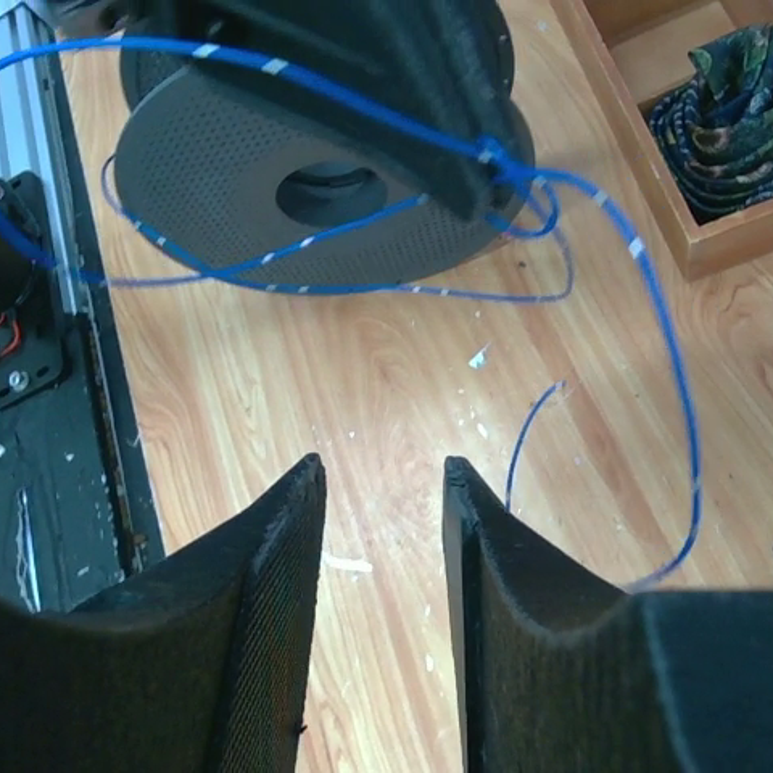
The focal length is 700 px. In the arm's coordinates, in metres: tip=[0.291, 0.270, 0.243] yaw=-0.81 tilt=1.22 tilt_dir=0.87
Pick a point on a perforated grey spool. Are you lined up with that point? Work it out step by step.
Perforated grey spool: pixel (208, 148)
Where the gripper would land, going straight down: (532, 563)
Offset right in the picture ≈ -0.104 m
Offset up in the picture ≈ 0.160 m
Picture right, in the arm's axes = (cos(yaw), sin(yaw)) = (cos(-0.81), sin(-0.81)) = (0.689, -0.724)
Picture up, in the arm's axes = (-sin(yaw), cos(yaw)) = (0.724, 0.689)
Move = offset right × picture right + offset up × picture up = -0.104 × (0.689, -0.724) + 0.160 × (0.724, 0.689) = (0.044, 0.186) m
Target = tip + move = (0.291, 0.270) + (0.044, 0.186) = (0.335, 0.456) m
Length of the move = √(0.044² + 0.186²) = 0.191 m
Lined up (within 0.02 m)? 0.191 ≥ 0.02, so no
